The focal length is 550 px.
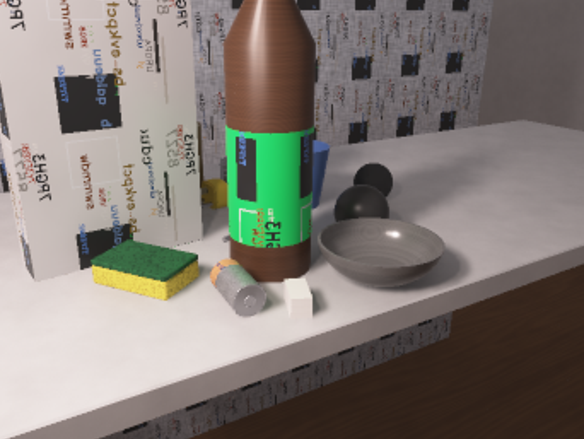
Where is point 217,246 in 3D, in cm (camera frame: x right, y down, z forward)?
(-8.9, 3.2, 65.1)

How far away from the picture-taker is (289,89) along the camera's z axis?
0.502 m

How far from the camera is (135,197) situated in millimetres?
601

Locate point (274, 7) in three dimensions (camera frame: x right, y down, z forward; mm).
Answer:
(-16, -188, 489)

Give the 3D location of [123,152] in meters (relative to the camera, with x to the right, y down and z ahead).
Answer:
(-0.178, -0.071, 0.578)

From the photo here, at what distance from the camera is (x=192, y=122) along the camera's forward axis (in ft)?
2.020

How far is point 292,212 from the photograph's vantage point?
0.546 m

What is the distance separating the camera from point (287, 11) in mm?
493

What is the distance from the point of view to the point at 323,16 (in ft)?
3.957

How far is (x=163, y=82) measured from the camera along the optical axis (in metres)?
0.582

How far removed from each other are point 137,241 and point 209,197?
189 millimetres

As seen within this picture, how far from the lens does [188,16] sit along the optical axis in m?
0.578

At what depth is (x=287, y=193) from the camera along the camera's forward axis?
0.536 m

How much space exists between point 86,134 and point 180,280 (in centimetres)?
17.5

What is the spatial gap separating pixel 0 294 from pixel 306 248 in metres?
0.307

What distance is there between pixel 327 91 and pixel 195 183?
70.6 centimetres

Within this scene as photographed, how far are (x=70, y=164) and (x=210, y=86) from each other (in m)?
0.612

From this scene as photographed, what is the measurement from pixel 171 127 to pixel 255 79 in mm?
148
